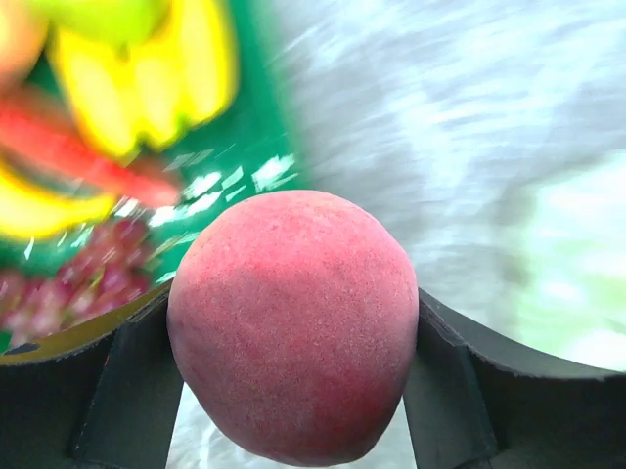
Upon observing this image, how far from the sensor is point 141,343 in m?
0.10

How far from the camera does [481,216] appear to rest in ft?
1.19

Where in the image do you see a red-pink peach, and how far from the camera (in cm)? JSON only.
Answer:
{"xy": [294, 313], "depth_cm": 9.5}

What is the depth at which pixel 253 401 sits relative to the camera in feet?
0.31

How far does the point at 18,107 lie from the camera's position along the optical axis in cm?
23.1

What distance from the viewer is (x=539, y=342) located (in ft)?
1.27

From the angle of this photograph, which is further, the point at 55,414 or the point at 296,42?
the point at 296,42

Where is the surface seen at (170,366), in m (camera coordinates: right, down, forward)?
(-0.042, 0.039, 0.115)

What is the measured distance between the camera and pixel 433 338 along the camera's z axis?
95 millimetres

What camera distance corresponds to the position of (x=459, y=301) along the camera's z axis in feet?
1.20

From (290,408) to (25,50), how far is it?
0.887ft

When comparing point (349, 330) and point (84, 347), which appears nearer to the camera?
point (84, 347)

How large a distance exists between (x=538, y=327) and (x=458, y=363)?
0.37 m

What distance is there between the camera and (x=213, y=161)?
303 millimetres

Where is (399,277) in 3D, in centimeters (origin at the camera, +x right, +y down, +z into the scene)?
(2.4, 1.1, 10.5)

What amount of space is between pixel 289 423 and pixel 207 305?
0.04 m

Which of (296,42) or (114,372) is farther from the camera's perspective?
(296,42)

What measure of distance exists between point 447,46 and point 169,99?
25.0 cm

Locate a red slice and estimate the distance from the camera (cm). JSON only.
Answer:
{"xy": [79, 147], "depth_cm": 23.4}
